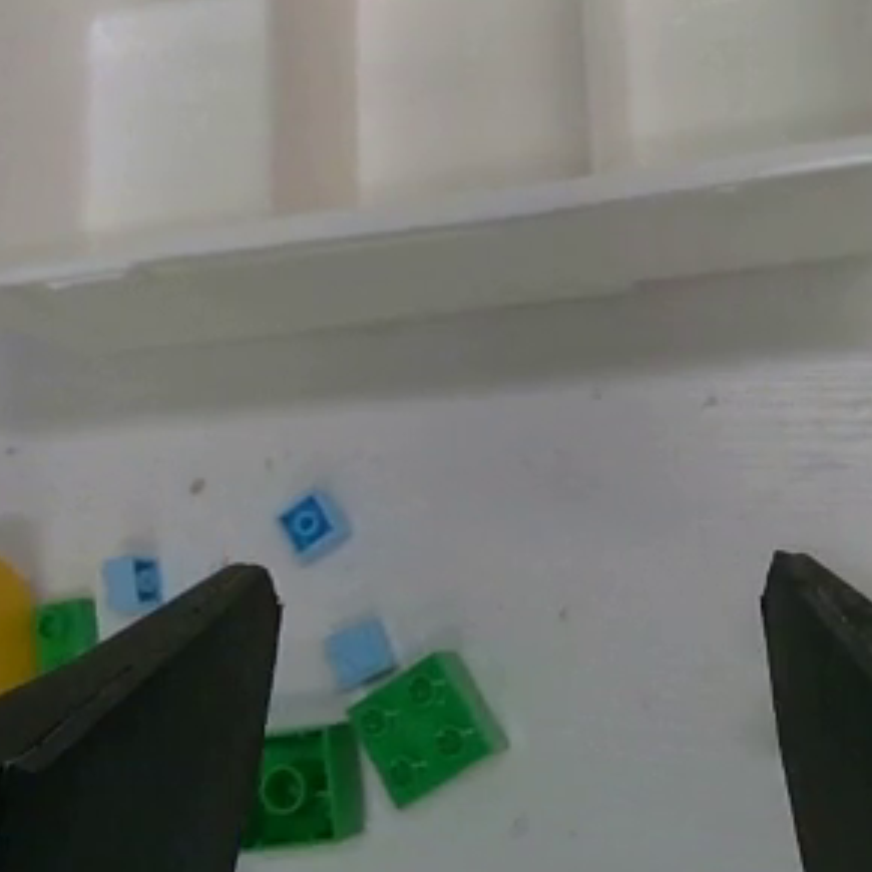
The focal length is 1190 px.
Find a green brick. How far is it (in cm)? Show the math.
Position in the image: (428, 726)
Endpoints: (371, 757), (478, 696)
Size in pixels = √((478 - 371)² + (757 - 696)²) = 123 px
Real size ≈ 3.4 cm
Depth = focal length · real size / size in pixels = 1190 · 3.4 / 123 = 32.9 cm
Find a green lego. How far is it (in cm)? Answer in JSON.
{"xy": [67, 620], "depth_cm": 36.4}
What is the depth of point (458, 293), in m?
0.341
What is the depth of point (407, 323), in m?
0.364
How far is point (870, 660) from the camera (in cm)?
10.7
